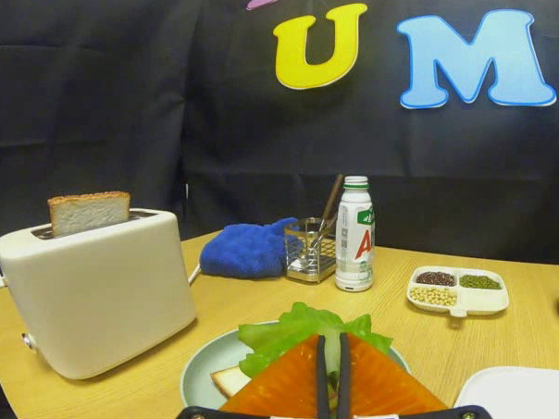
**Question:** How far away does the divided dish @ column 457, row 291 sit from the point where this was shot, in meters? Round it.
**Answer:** That's 0.38 meters.

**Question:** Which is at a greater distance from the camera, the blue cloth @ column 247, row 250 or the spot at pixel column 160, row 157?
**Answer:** The more distant is the spot at pixel column 160, row 157.

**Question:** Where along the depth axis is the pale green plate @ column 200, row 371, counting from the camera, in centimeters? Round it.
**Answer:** The pale green plate @ column 200, row 371 sits about 23 centimeters away.

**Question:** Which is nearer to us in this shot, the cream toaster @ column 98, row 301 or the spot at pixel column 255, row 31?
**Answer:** The cream toaster @ column 98, row 301 is nearer the lens.

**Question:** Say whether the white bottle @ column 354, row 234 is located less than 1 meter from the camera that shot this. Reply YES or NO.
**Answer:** YES

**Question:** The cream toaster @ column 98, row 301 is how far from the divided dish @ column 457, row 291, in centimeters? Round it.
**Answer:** It comes to 48 centimeters.

